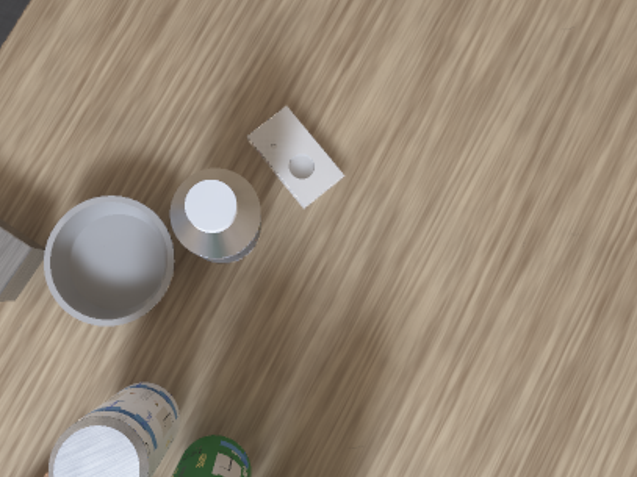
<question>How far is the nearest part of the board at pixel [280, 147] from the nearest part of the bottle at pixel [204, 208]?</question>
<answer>1.1 in.</answer>
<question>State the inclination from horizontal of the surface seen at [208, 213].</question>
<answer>0°.</answer>
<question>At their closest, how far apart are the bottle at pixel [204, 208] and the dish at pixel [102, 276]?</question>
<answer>0.3 in.</answer>
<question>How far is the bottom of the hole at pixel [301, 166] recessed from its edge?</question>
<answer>0.3 in.</answer>
